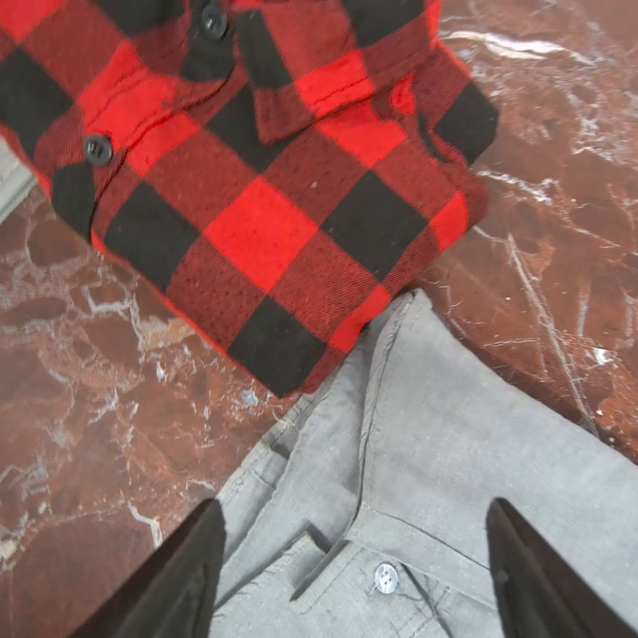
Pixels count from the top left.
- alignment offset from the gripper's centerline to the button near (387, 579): 18 millimetres right; 107 millimetres down.
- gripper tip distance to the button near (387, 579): 118 millimetres.
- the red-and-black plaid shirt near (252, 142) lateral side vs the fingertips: Left.
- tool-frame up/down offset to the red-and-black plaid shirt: 81 millimetres up.
